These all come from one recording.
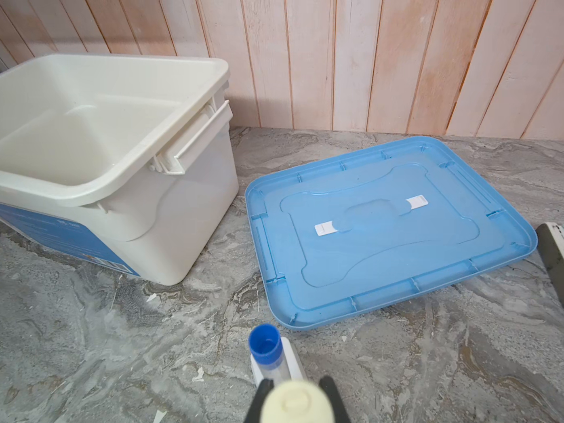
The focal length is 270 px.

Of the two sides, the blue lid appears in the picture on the right.
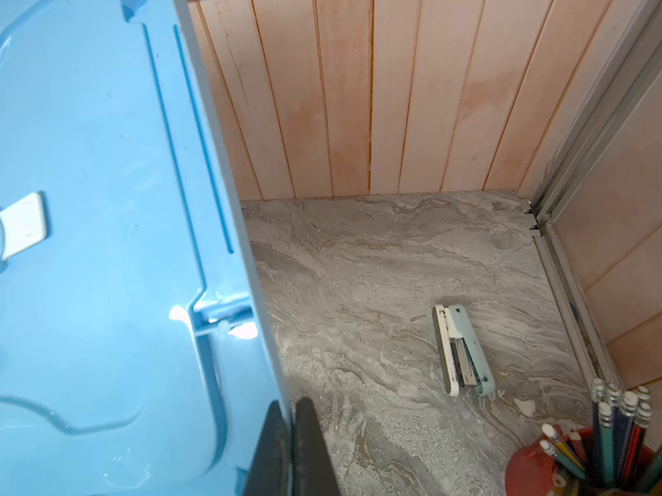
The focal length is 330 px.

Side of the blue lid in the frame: left.
